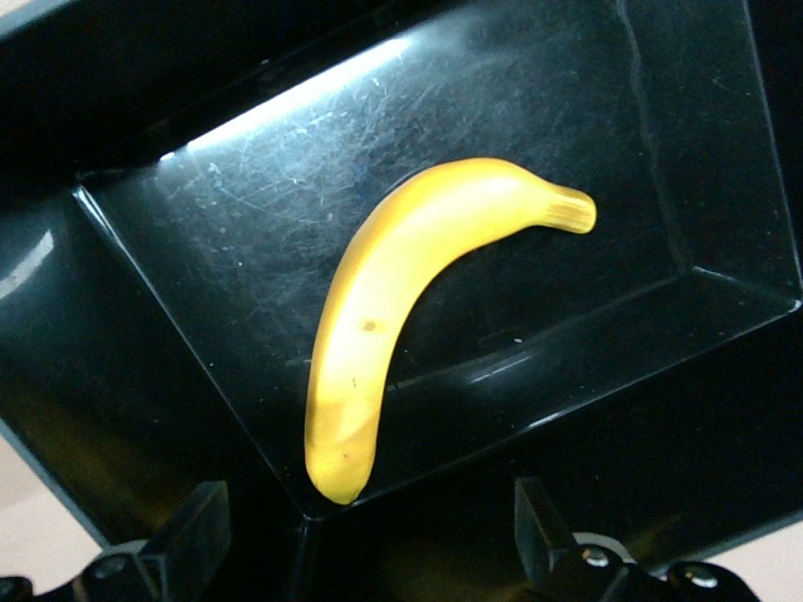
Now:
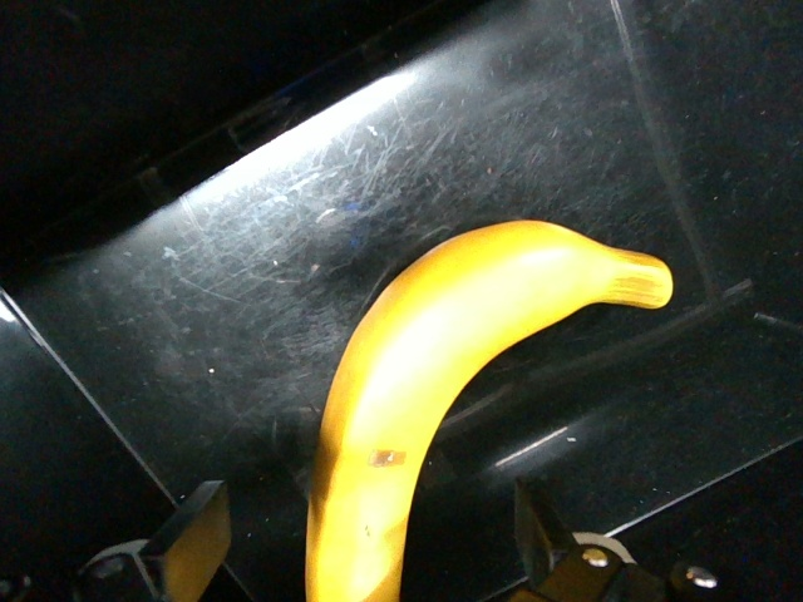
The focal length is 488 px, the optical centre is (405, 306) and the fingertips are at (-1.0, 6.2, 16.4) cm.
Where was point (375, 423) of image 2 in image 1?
[365, 296]
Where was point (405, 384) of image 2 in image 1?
[389, 270]
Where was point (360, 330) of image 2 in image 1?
[356, 237]
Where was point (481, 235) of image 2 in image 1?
[452, 166]
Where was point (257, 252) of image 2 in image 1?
[281, 172]
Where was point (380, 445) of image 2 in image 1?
[368, 317]
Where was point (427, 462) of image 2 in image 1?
[403, 345]
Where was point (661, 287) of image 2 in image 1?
[587, 216]
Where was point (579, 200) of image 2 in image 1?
[533, 147]
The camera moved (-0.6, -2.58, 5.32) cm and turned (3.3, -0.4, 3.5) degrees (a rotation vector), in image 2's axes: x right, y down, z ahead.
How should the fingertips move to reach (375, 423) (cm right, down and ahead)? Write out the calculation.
Same point in image 1: (365, 296)
Lens distortion: small
Without the rotation = (365, 296) rotated by (-3.3, 0.4, -3.5) degrees = (369, 326)
Parallax in y = 326 − 423 = -97 px
Pixels from centre = 326 − 306 = 20 px
Depth = (focal length × move down − pixels from centre × move ahead) ÷ parallax = (488 × (-2.58) − 20 × 5.32) ÷ (-97) = (-1259.04 − 106.4) ÷ (-97) = -1365.44 ÷ (-97) = 14.1 cm
Right of the camera = (x − centre x) × depth ÷ focal length = (375 − 405) × 14.1 ÷ 488 = -0.9 cm
Down from the camera = (y − centre y) × depth ÷ focal length = (423 − 306) × 14.1 ÷ 488 = 3.4 cm
From the fingertips = (right, down, depth) − fingertips = (-0.9, 3.4, 14.1) − (-1.0, 6.2, 16.4) = (0.1, -2.8, -2.3) cm
If I closed now, would that point be between the fingertips? no
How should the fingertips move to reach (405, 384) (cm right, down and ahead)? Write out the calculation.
Same point in image 1: (389, 270)
Lens distortion: small
Without the rotation = (389, 270) rotated by (-3.3, 0.4, -3.5) degrees = (391, 299)
Parallax in y = 299 − 384 = -85 px
Pixels from centre = 299 − 306 = -7 px
Depth = (focal length × move down − pixels from centre × move ahead) ÷ parallax = (488 × (-2.58) − (-7) × 5.32) ÷ (-85) = (-1259.04 − (-37.24)) ÷ (-85) = -1221.8 ÷ (-85) = 14.4 cm
Right of the camera = (x − centre x) × depth ÷ focal length = (405 − 405) × 14.4 ÷ 488 = 0.0 cm
Down from the camera = (y − centre y) × depth ÷ focal length = (384 − 306) × 14.4 ÷ 488 = 2.3 cm
From the fingertips = (right, down, depth) − fingertips = (0.0, 2.3, 14.4) − (-1.0, 6.2, 16.4) = (1.0, -3.9, -2.0) cm
If I closed now, would that point be between the fingertips? no
